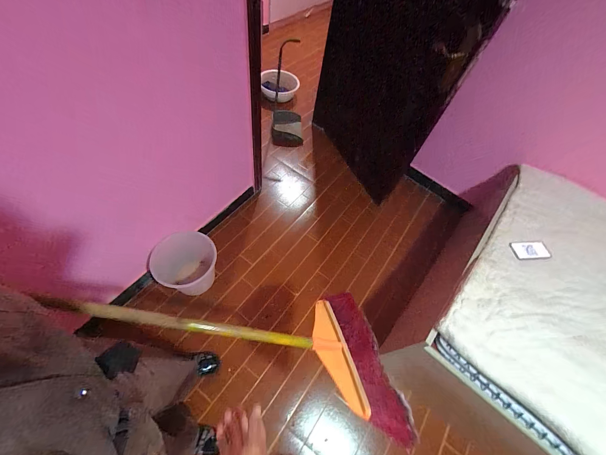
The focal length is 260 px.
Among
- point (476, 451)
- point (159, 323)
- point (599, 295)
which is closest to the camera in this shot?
point (159, 323)

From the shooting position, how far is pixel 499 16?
807 mm

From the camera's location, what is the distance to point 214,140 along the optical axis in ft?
3.807

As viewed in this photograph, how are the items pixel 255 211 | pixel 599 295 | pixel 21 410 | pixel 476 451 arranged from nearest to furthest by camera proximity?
pixel 21 410 → pixel 599 295 → pixel 476 451 → pixel 255 211

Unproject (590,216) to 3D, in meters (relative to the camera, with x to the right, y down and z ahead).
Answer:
(1.279, -0.048, 1.170)

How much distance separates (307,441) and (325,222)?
1.040 meters

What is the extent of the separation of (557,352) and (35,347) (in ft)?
4.002

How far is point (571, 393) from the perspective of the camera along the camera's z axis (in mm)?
762

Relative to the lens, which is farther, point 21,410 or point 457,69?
point 457,69

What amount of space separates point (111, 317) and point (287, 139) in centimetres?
156.1

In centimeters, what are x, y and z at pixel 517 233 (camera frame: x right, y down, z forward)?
(89.3, 2.4, 109.3)

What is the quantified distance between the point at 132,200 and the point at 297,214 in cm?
87.7

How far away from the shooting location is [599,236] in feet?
3.677

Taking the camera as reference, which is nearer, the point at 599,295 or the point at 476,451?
the point at 599,295

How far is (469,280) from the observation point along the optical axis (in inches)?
36.83

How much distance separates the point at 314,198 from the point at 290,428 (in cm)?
117.5

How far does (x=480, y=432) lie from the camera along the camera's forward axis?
3.761ft

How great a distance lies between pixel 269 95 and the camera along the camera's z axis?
1.976 metres

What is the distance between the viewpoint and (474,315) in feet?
2.857

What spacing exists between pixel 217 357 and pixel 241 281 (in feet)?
1.131

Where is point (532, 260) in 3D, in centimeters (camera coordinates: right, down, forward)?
(90.4, 12.9, 103.4)

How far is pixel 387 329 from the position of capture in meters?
1.287

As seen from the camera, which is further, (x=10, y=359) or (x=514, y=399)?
(x=514, y=399)
